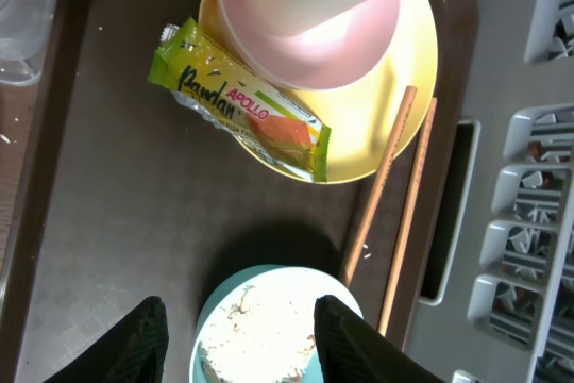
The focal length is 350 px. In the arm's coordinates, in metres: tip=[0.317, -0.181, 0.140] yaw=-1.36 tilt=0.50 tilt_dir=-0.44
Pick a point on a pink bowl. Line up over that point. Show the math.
Pink bowl: at (316, 60)
Spot straight below the gripper: (168, 227)
Error right in the image ≈ 0.086 m
Error up in the image ≈ 0.109 m
Image right, in the arm's axes = (cos(yaw), sin(yaw)) = (cos(-1.36), sin(-1.36)) = (0.209, -0.978)
Image up, in the arm's axes = (-sin(yaw), cos(yaw)) = (0.978, 0.209)
Move = error right × image right + error up × image up = 0.086 × (0.209, -0.978) + 0.109 × (0.978, 0.209) = (0.125, -0.061) m
Goal = tip + move = (0.317, -0.181) + (0.125, -0.061) = (0.442, -0.242) m
Length of the move = √(0.125² + (-0.061)²) = 0.139 m
Already lined up (within 0.02 m)? 0.139 ≥ 0.02, so no
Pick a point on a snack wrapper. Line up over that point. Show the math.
Snack wrapper: at (215, 85)
Spot straight below the gripper: (168, 227)
Error right in the image ≈ 0.023 m
Error up in the image ≈ 0.090 m
Image right, in the arm's axes = (cos(yaw), sin(yaw)) = (cos(-1.36), sin(-1.36)) = (0.209, -0.978)
Image up, in the arm's axes = (-sin(yaw), cos(yaw)) = (0.978, 0.209)
Move = error right × image right + error up × image up = 0.023 × (0.209, -0.978) + 0.090 × (0.978, 0.209) = (0.093, -0.004) m
Goal = tip + move = (0.317, -0.181) + (0.093, -0.004) = (0.410, -0.185) m
Length of the move = √(0.093² + (-0.004)²) = 0.093 m
Already lined up (within 0.02 m)? 0.093 ≥ 0.02, so no
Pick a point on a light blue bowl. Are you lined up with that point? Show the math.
Light blue bowl: at (252, 276)
Spot straight below the gripper: (168, 227)
Error right in the image ≈ 0.051 m
Error up in the image ≈ -0.029 m
Image right, in the arm's axes = (cos(yaw), sin(yaw)) = (cos(-1.36), sin(-1.36)) = (0.209, -0.978)
Image up, in the arm's axes = (-sin(yaw), cos(yaw)) = (0.978, 0.209)
Move = error right × image right + error up × image up = 0.051 × (0.209, -0.978) + (-0.029) × (0.978, 0.209) = (-0.018, -0.056) m
Goal = tip + move = (0.317, -0.181) + (-0.018, -0.056) = (0.299, -0.237) m
Length of the move = √((-0.018)² + (-0.056)²) = 0.059 m
Lined up (within 0.02 m)? 0.059 ≥ 0.02, so no
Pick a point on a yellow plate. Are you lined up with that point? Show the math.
Yellow plate: at (356, 107)
Spot straight below the gripper: (168, 227)
Error right in the image ≈ 0.139 m
Error up in the image ≈ 0.088 m
Image right, in the arm's axes = (cos(yaw), sin(yaw)) = (cos(-1.36), sin(-1.36)) = (0.209, -0.978)
Image up, in the arm's axes = (-sin(yaw), cos(yaw)) = (0.978, 0.209)
Move = error right × image right + error up × image up = 0.139 × (0.209, -0.978) + 0.088 × (0.978, 0.209) = (0.115, -0.118) m
Goal = tip + move = (0.317, -0.181) + (0.115, -0.118) = (0.432, -0.299) m
Length of the move = √(0.115² + (-0.118)²) = 0.165 m
Lined up (within 0.02 m)? 0.165 ≥ 0.02, so no
